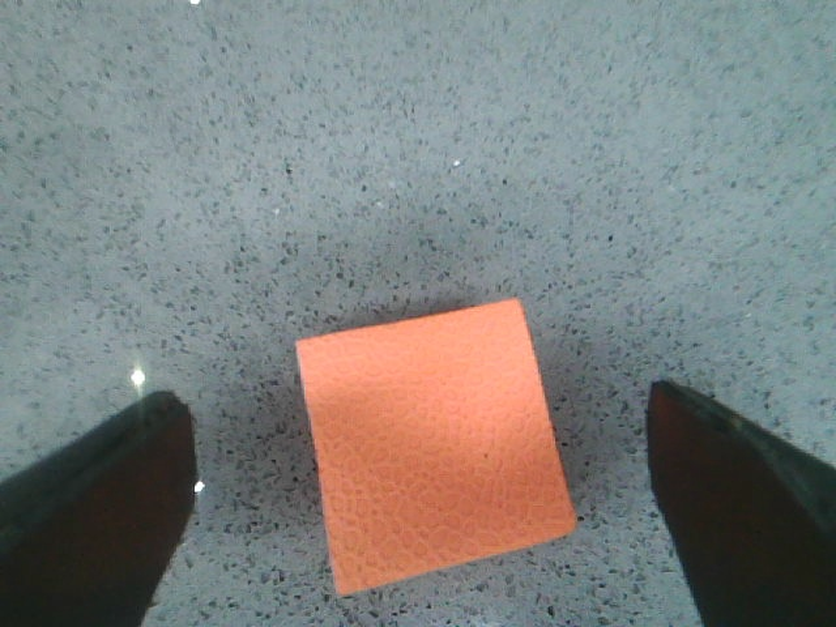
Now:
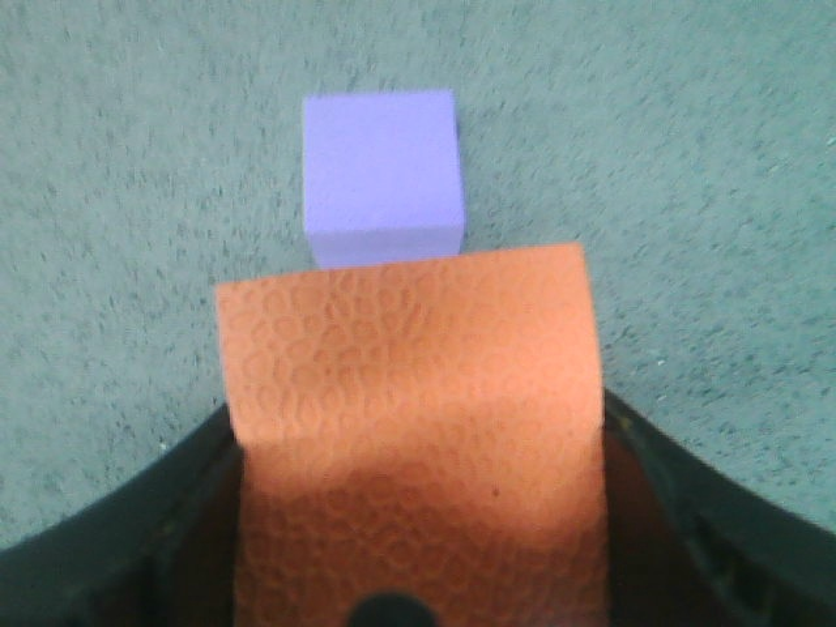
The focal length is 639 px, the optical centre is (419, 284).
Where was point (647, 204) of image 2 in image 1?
[205, 265]
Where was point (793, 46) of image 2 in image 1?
[419, 46]
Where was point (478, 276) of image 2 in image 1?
moved
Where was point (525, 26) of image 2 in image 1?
[66, 29]
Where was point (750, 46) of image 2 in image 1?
[364, 48]
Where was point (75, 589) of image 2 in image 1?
on the gripper
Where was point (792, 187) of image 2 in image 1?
[399, 230]
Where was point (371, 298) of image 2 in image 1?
moved
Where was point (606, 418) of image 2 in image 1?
on the gripper
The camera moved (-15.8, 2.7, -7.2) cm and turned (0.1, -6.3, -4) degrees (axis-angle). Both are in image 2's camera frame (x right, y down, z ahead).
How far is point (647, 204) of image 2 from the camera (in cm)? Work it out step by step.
Match in image 1: (205, 265)
Lens distortion: small
With the camera's turn undone = (205, 265) rotated by (-0.1, 6.3, 4) degrees = (282, 255)
Shift in x = 282 - 647 = -365 px
Pixels from centre = 282 - 419 = -137 px
Depth = (focal length * move right - pixels from centre * move ahead) / shift = (639 * (-15.8) - (-137) * (-7.2)) / (-365) = (-10096.2 - 986.4) / (-365) = -11082.6 / (-365) = 30.4 cm
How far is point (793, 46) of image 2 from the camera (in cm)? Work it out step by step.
Match in image 1: (419, 46)
Lens distortion: small
With the camera's turn undone = (419, 46) rotated by (-0.1, 6.3, 4) degrees = (506, 49)
Shift in x = 506 - 793 = -287 px
Pixels from centre = 506 - 419 = 87 px
Depth = (focal length * move right - pixels from centre * move ahead) / shift = (639 * (-15.8) - 87 * (-7.2)) / (-287) = (-10096.2 - (-626.4)) / (-287) = -9469.8 / (-287) = 33.0 cm
